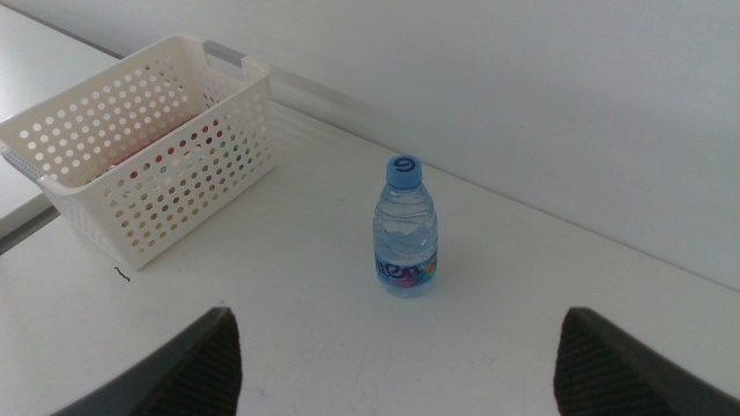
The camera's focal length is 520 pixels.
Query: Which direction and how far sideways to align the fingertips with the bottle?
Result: 0.023 metres right, roughly.
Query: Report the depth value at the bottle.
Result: 0.466 metres.
